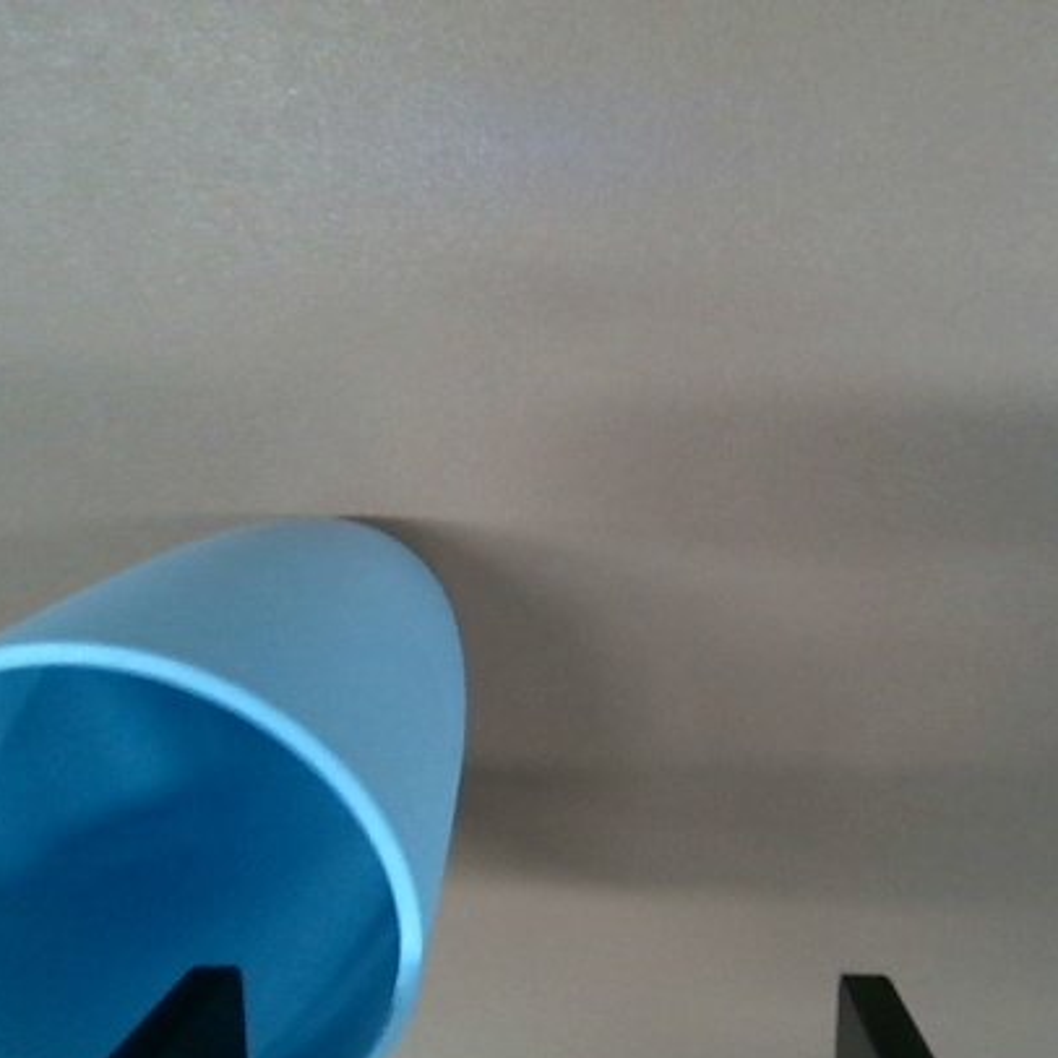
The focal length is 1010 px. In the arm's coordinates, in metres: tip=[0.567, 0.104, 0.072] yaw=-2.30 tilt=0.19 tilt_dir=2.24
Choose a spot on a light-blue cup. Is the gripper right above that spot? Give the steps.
Light-blue cup: pixel (196, 767)
Where the gripper would land: (576, 790)
Offset right in the picture ≈ -0.077 m
Offset up in the picture ≈ 0.017 m
Picture right, in the arm's axes = (cos(yaw), sin(yaw)) = (cos(-2.30), sin(-2.30)) = (-0.666, -0.746)
Picture up, in the arm's axes = (-sin(yaw), cos(yaw)) = (0.746, -0.666)
Move = offset right * picture right + offset up * picture up = -0.077 * (-0.666, -0.746) + 0.017 * (0.746, -0.666) = (0.064, 0.046) m
Target = tip + move = (0.567, 0.104) + (0.064, 0.046) = (0.631, 0.150) m
Distance to move = sqrt(0.064^2 + 0.046^2) = 0.079 m
Lined up (within 0.02 m)? 0.079 >= 0.02, so no
